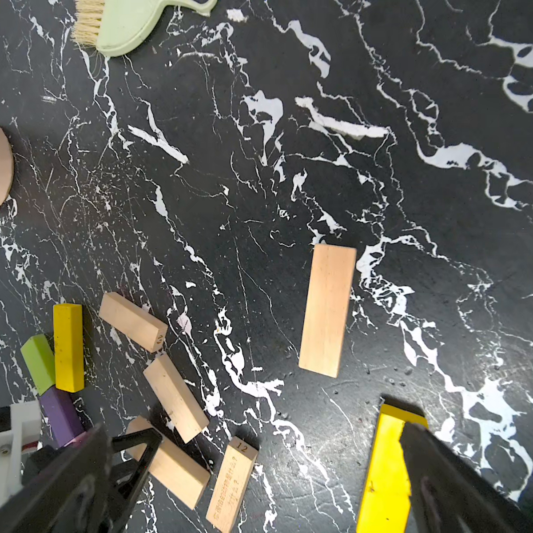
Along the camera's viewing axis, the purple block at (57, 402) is 34.2 centimeters out.
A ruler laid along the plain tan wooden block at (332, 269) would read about 8.9 centimeters.
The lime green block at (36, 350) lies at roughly 35.2 centimeters from the camera.
